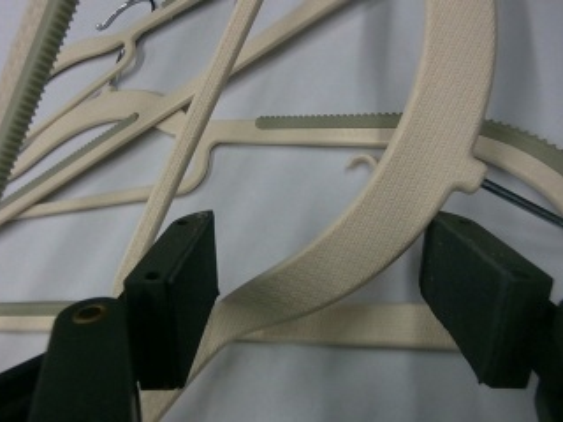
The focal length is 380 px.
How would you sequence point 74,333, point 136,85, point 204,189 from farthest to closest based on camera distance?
point 136,85
point 204,189
point 74,333

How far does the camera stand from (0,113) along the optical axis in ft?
0.349

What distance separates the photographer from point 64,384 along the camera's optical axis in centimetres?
5.2

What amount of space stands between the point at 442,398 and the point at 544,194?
0.060 m

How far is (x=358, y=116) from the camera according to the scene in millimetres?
138

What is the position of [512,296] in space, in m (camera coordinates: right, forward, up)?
(0.038, 0.061, -0.014)

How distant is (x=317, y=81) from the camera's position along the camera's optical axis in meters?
0.155

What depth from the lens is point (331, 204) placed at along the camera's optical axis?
131mm

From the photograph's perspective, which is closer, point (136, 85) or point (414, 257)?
point (414, 257)

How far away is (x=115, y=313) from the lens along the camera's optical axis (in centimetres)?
6.5

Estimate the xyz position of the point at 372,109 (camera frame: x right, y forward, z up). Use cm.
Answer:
(3.3, 13.9, 3.7)

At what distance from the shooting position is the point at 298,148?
146 mm

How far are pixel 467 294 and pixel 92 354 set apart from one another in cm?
6.6

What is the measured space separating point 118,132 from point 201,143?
0.056m

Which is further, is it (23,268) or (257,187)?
(23,268)

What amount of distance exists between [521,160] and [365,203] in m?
0.052

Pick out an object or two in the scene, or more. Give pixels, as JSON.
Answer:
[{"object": "wire hook", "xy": [551, 215]}]

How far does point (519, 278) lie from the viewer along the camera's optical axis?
2.40 inches
